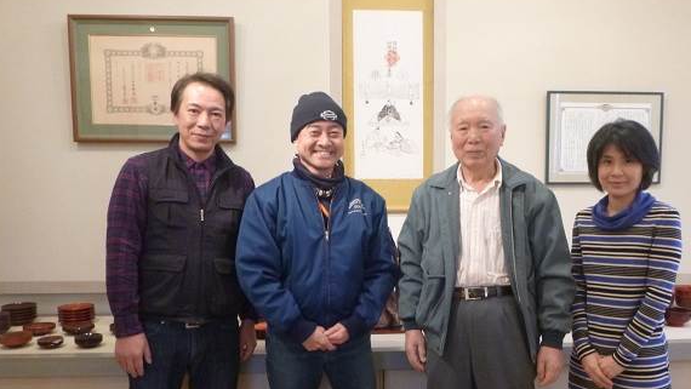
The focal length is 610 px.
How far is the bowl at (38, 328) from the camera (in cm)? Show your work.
Edge pixels: (24, 330), (56, 324)
True size ≈ 14.0 cm
Size in pixels = √((56 − 24)² + (330 − 324)²) = 33 px
Depth = focal length × true size ÷ size in pixels = 610 × 14.0 ÷ 33 = 258.8 cm
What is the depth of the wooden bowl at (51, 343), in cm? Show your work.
Edge pixels: (36, 342), (64, 342)
True size ≈ 10.9 cm
Size in pixels = 64 − 36 = 28 px
Depth = focal length × true size ÷ size in pixels = 610 × 10.9 ÷ 28 = 237.5 cm
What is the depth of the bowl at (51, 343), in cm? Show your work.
Edge pixels: (36, 342), (64, 342)
True size ≈ 10.9 cm
Size in pixels = 64 − 36 = 28 px
Depth = focal length × true size ÷ size in pixels = 610 × 10.9 ÷ 28 = 237.5 cm
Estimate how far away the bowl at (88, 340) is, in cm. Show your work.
Edge pixels: (74, 341), (103, 338)
True size ≈ 11.4 cm
Size in pixels = √((103 − 74)² + (341 − 338)²) = 29 px
Depth = focal length × true size ÷ size in pixels = 610 × 11.4 ÷ 29 = 239.8 cm
